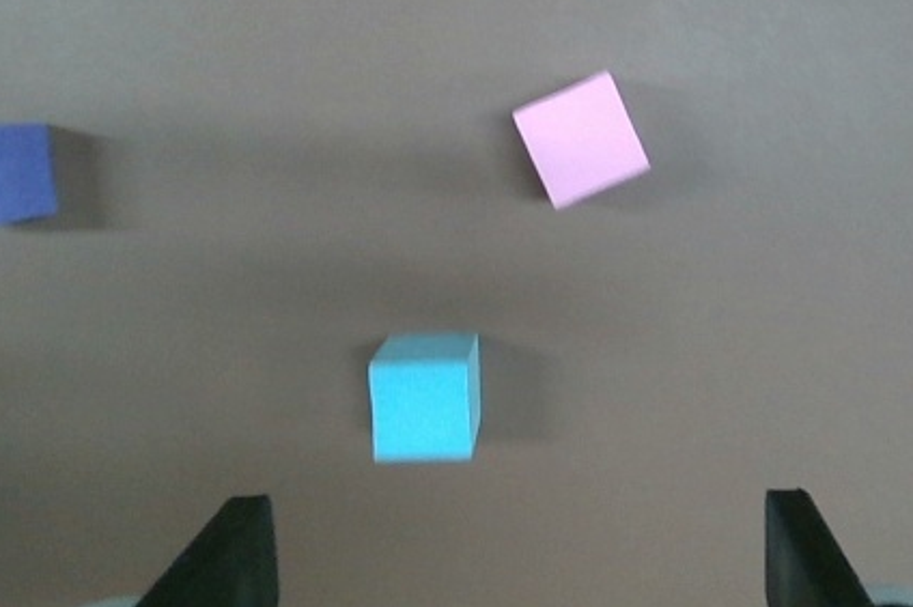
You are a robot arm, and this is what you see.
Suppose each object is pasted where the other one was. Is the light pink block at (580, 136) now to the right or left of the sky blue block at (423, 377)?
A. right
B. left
B.
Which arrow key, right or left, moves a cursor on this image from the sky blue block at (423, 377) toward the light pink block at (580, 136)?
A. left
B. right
B.
